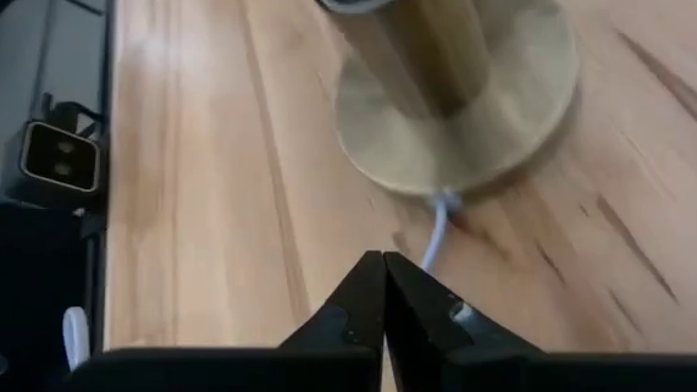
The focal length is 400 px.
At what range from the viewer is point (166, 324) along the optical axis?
20.4 centimetres

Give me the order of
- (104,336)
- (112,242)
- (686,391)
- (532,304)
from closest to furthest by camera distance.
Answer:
(686,391)
(532,304)
(104,336)
(112,242)

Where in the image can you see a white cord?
(440, 224)

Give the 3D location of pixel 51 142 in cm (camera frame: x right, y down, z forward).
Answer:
(-19.0, -3.5, 25.1)

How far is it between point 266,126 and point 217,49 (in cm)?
8.6

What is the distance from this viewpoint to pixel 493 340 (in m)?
0.060

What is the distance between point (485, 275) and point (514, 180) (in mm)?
37

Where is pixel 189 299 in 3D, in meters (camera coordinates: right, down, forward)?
(-0.081, 0.053, 0.202)

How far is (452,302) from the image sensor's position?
74 mm

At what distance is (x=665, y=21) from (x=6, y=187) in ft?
1.094

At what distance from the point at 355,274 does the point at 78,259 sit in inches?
10.01

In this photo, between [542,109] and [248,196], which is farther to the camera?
[248,196]

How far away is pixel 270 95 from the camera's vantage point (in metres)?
0.224

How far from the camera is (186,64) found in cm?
27.5

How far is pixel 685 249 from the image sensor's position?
11.7cm

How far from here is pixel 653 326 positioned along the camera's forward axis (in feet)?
0.377

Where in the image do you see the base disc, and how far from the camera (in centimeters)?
(508, 111), 15.0 centimeters

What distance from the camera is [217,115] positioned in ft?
0.788

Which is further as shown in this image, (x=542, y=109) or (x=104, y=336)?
(x=104, y=336)
